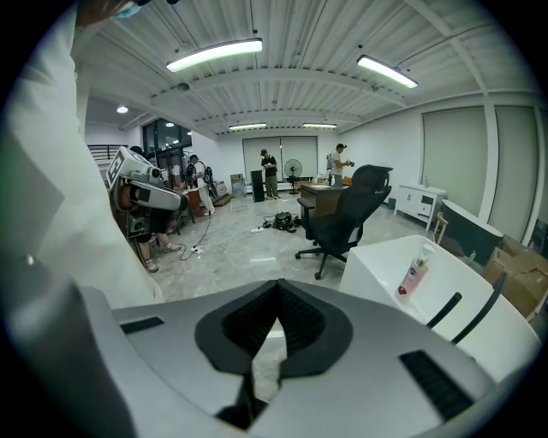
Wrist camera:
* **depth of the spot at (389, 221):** 2.27 metres
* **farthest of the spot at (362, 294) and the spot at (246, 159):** the spot at (246, 159)
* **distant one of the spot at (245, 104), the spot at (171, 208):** the spot at (245, 104)
